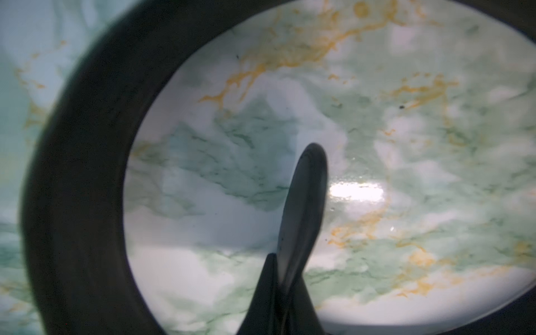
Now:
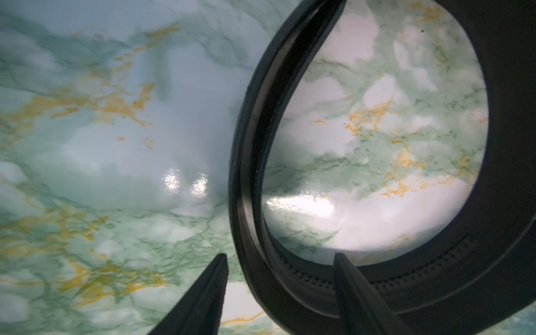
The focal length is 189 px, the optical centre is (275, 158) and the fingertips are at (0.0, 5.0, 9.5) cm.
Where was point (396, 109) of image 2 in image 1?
[396, 213]
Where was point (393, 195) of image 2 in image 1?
[412, 294]
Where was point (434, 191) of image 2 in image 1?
[476, 283]
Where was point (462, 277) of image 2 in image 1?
out of view
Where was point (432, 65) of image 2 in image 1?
[443, 152]
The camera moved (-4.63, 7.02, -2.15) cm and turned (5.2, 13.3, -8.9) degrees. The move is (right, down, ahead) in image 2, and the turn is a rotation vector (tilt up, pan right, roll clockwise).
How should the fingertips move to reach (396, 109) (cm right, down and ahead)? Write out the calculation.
Same point in image 1: (396, 213)
Lens distortion: small
With the camera's turn undone = (396, 213) rotated by (-5.2, -13.3, 8.9) degrees = (334, 239)
Disparity in y = 239 - 109 = 130 px
Pixels from centre = 239 - 158 = 81 px
Depth = (focal length * move down - pixels from centre * move ahead) / disparity = (189 * 7.02 - 81 * (-2.15)) / 130 = (1326.78 - (-174.15)) / 130 = 1500.93 / 130 = 11.5 cm
Right of the camera: about 7.4 cm
Down from the camera: about -2.8 cm
Offset = (right, down, depth) - fingertips = (7.4, -2.8, 11.5) - (0.0, 5.0, 9.5) = (7.4, -7.8, 2.0) cm
Would closing now pinch that exact spot? no
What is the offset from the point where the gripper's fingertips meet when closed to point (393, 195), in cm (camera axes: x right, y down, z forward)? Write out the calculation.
Same point in image 1: (412, 294)
Lens distortion: small
With the camera's turn undone = (412, 294) rotated by (-5.2, -13.3, 8.9) degrees = (339, 319)
Disparity in y = 319 - 195 = 124 px
Pixels from centre = 319 - 158 = 161 px
Depth = (focal length * move down - pixels from centre * move ahead) / disparity = (189 * 7.02 - 161 * (-2.15)) / 124 = (1326.78 - (-346.15)) / 124 = 1672.93 / 124 = 13.5 cm
Right of the camera = (x - centre x) * depth / focal length = (393 - 275) * 13.5 / 189 = 8.4 cm
Down from the camera = (y - centre y) * depth / focal length = (195 - 158) * 13.5 / 189 = 2.6 cm
Offset = (right, down, depth) - fingertips = (8.4, 2.6, 13.5) - (0.0, 5.0, 9.5) = (8.4, -2.4, 4.0) cm
Would closing now pinch that exact spot? no
